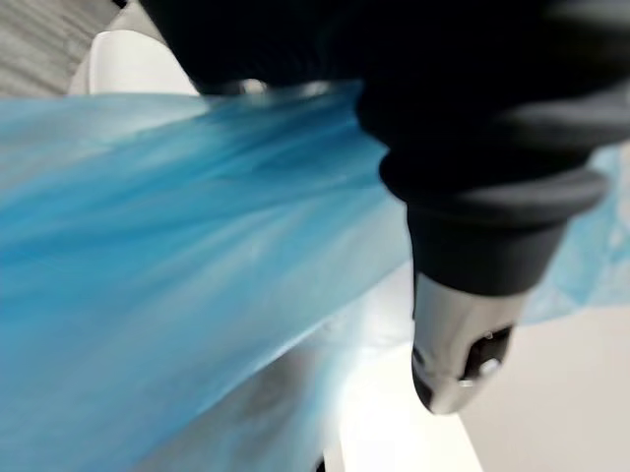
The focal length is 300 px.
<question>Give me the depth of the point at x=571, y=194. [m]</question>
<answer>0.082 metres.</answer>
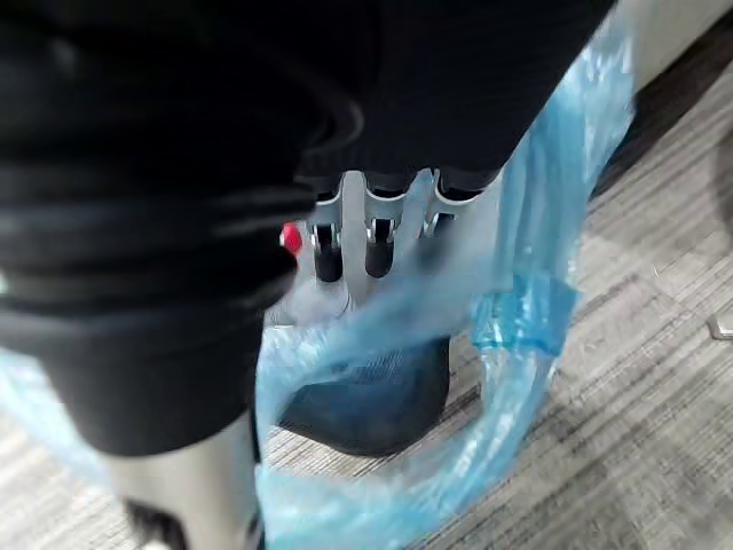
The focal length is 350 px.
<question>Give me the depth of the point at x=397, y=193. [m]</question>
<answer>0.136 metres.</answer>
